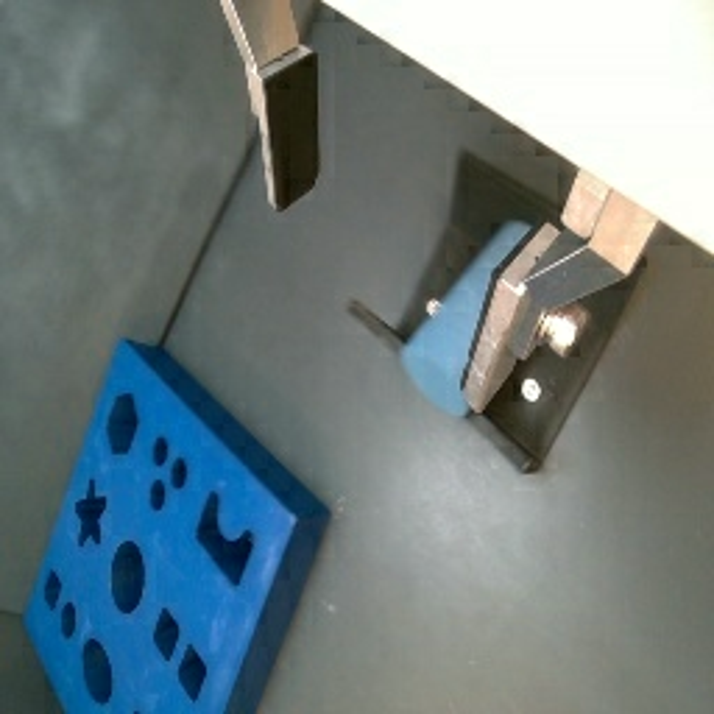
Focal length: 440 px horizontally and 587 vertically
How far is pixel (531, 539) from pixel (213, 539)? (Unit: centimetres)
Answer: 22.9 cm
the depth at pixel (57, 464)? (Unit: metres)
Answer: 0.443 m
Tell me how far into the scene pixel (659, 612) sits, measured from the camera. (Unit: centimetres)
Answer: 23.7 cm
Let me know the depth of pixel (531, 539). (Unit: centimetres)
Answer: 27.0 cm
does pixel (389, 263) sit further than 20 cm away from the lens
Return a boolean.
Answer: true
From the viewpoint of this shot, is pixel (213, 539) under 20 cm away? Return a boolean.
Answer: false
